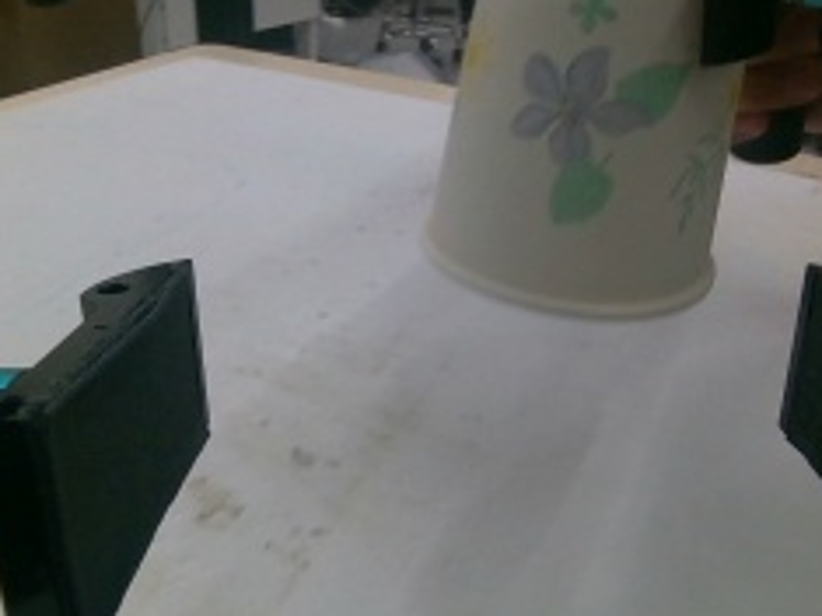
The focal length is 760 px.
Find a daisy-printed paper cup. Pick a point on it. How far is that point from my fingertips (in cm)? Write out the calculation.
Where the fingertips would meet: pixel (491, 347), depth ≈ 11.4 cm
Daisy-printed paper cup: pixel (589, 134), depth ≈ 14.2 cm
Ahead = object depth - fingertip depth = 14.2 - 11.4 = 2.8 cm
Right of the fingertips ≈ 2.1 cm
Down from the fingertips ≈ -3.8 cm
Straight-line distance = √(ahead² + right² + down²) = √(2.8² + 2.1² + (-3.8)²) = 5.2 cm
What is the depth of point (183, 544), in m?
0.206
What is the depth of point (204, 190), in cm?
40.7
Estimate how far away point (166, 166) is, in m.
0.435
